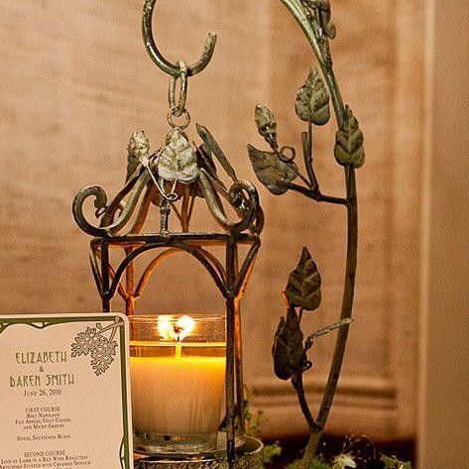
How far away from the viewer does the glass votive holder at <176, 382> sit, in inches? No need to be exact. About 38 in
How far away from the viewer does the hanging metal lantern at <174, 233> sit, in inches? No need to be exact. About 37 in
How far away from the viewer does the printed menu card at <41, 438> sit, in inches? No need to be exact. About 34 in
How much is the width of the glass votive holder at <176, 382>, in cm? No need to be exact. About 7 cm
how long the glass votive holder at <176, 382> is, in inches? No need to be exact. About 4 in
